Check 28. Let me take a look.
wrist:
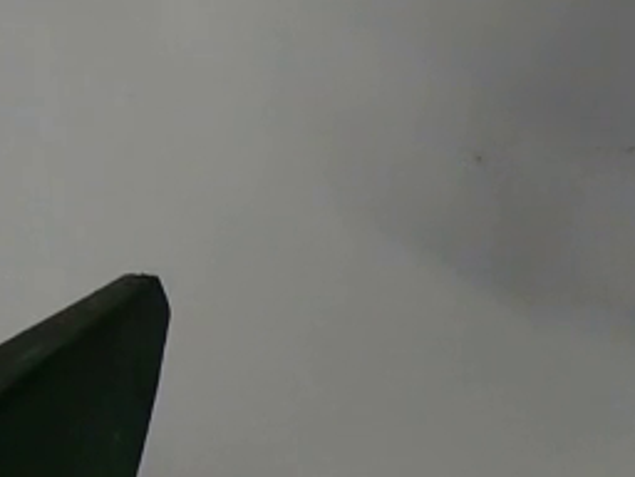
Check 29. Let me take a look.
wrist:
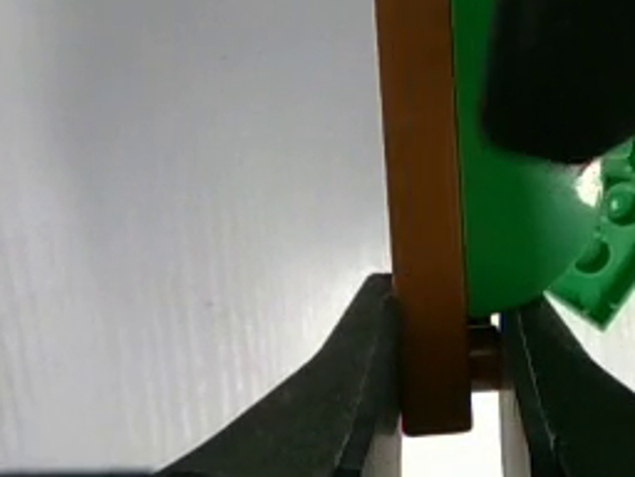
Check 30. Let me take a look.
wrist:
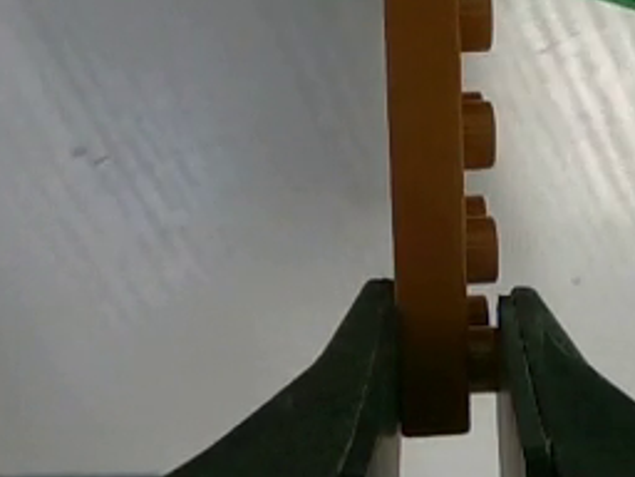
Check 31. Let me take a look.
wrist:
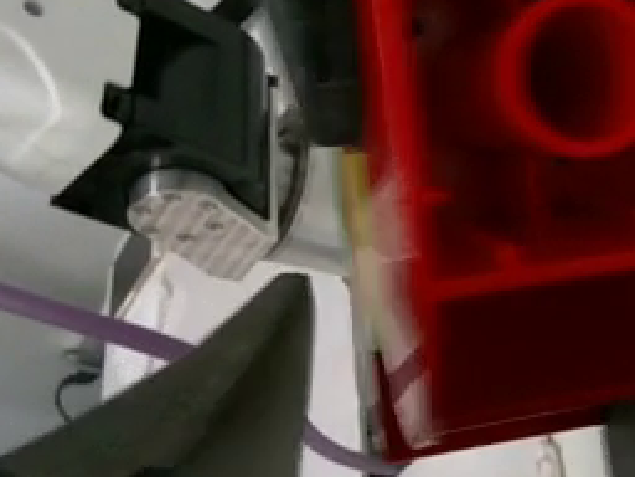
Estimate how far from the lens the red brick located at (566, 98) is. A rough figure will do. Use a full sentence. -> The estimated depth of the red brick located at (566, 98) from the camera is 82 mm.
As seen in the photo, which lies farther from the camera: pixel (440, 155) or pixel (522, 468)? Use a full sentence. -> Ranking pixel (440, 155) and pixel (522, 468) by depth, the farther comes out as pixel (522, 468).
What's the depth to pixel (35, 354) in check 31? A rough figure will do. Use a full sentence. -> Along the camera's viewing axis, pixel (35, 354) in check 31 is 1358 mm out.
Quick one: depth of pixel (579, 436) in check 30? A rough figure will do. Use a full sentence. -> Pixel (579, 436) in check 30 sits 86 mm from the camera.
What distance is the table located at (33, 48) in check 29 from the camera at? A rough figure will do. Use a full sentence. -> Judging by eye, the table located at (33, 48) in check 29 is 260 mm from the camera.
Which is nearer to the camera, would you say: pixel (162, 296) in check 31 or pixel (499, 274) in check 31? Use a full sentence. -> From the camera's viewpoint, the closer of pixel (162, 296) in check 31 and pixel (499, 274) in check 31 is pixel (499, 274) in check 31.
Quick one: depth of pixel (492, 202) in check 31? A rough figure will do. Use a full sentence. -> The camera sees pixel (492, 202) in check 31 at a depth of 85 mm.
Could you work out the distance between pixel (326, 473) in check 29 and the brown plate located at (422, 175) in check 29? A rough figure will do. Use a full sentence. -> In the real scene, pixel (326, 473) in check 29 and the brown plate located at (422, 175) in check 29 are separated by 53 mm, point to point.
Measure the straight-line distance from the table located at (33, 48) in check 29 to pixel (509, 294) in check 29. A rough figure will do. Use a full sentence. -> A string stretched from the table located at (33, 48) in check 29 to pixel (509, 294) in check 29 would measure 174 mm.
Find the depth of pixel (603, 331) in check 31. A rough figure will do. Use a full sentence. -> The camera's distance to pixel (603, 331) in check 31 comes out to 90 mm.
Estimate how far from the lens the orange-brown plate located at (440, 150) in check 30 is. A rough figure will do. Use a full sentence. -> The scene depth at the orange-brown plate located at (440, 150) in check 30 is 123 mm.
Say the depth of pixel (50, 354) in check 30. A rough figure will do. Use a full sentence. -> The distance from the camera to pixel (50, 354) in check 30 is 204 mm.
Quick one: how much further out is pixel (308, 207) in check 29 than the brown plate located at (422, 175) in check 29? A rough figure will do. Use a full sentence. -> Seen from the camera, pixel (308, 207) in check 29 lies further off than the brown plate located at (422, 175) in check 29 by about 145 mm.
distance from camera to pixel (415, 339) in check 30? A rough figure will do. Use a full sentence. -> Along the camera's viewing axis, pixel (415, 339) in check 30 is 128 mm out.
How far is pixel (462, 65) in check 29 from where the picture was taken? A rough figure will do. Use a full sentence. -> The estimated depth of pixel (462, 65) in check 29 from the camera is 120 mm.
